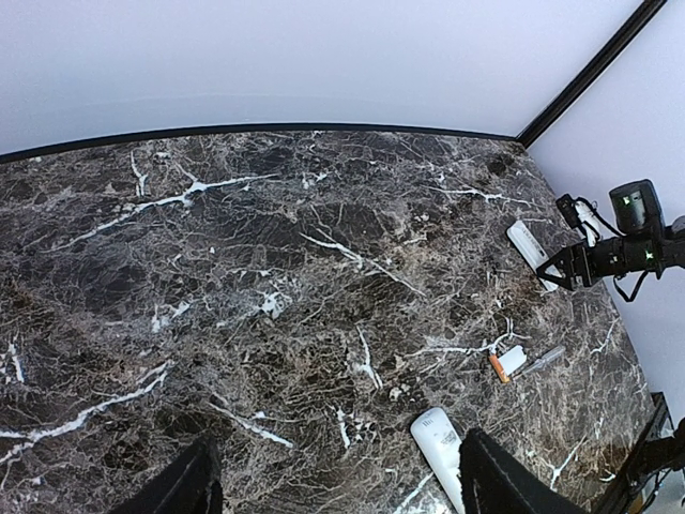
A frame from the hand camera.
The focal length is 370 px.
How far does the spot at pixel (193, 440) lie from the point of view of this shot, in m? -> approximately 0.276 metres
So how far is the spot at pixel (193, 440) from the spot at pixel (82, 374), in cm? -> approximately 11.6 centimetres
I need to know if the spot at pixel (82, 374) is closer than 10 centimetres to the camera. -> nope
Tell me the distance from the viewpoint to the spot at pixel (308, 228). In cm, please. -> approximately 42.8 centimetres
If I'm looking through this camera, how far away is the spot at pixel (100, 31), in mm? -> approximately 278 millimetres
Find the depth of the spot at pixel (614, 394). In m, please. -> approximately 0.504 metres
